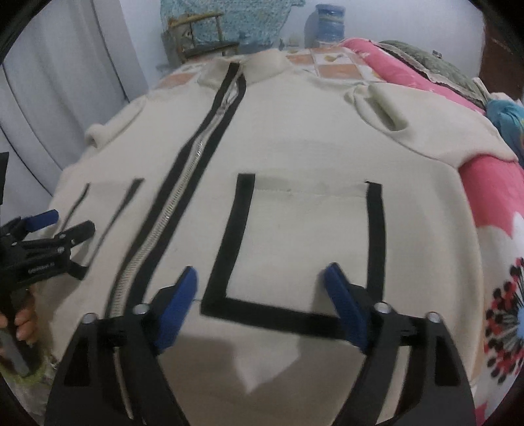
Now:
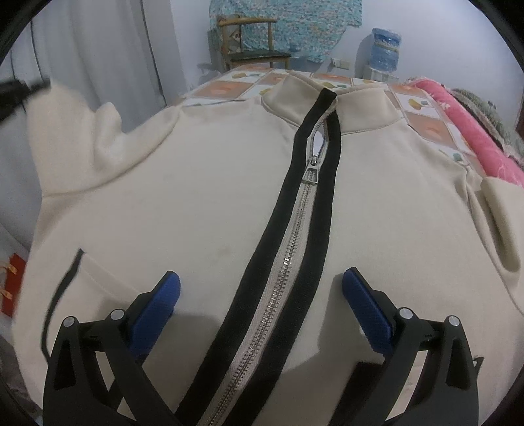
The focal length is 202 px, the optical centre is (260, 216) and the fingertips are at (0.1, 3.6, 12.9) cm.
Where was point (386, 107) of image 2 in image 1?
[280, 62]
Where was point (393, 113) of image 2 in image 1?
[286, 64]
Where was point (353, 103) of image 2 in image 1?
[253, 65]
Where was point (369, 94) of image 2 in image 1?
[264, 56]
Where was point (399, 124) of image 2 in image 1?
[292, 70]
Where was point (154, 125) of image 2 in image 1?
[129, 109]
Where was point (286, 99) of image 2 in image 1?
[211, 74]
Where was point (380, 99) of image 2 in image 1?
[275, 57]
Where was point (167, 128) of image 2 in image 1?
[137, 110]
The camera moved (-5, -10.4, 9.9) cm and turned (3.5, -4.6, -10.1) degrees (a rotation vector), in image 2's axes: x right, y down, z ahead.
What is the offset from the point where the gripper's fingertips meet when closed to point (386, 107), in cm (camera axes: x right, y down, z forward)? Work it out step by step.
Match in image 1: (280, 62)
Lens distortion: too large to triangulate
Estimated depth ≈ 18.2 cm
Right of the camera ≈ 15.3 cm
Down from the camera ≈ -13.1 cm
Offset = (right, down, depth) − fingertips = (15.3, -13.1, 18.2) − (0.1, 3.6, 12.9) = (15.2, -16.7, 5.3) cm
Between the fingers? no
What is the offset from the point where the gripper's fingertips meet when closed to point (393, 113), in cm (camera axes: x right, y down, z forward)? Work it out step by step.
Match in image 1: (286, 64)
Lens distortion: too large to triangulate
Estimated depth ≈ 18.3 cm
Right of the camera ≈ 16.3 cm
Down from the camera ≈ -12.6 cm
Offset = (right, down, depth) − fingertips = (16.3, -12.6, 18.3) − (0.1, 3.6, 12.9) = (16.2, -16.2, 5.4) cm
Between the fingers? no
